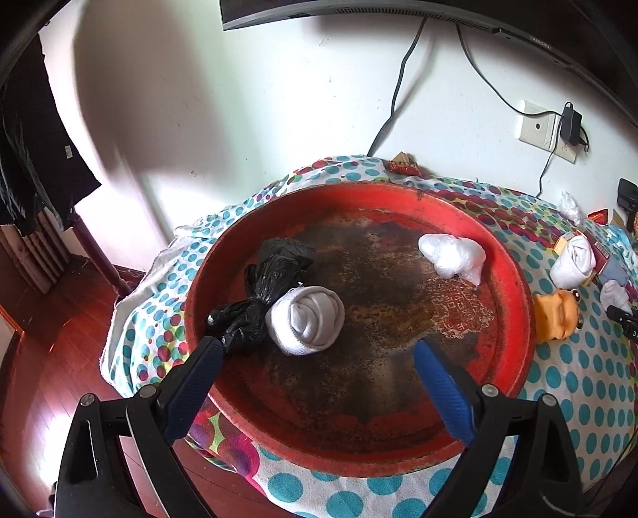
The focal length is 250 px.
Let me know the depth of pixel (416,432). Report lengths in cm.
13.8

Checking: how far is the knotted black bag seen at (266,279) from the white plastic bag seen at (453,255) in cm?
17.5

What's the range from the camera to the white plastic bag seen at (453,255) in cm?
21.2

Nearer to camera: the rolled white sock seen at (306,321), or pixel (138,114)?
rolled white sock seen at (306,321)

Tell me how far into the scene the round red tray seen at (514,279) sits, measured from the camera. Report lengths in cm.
18.4

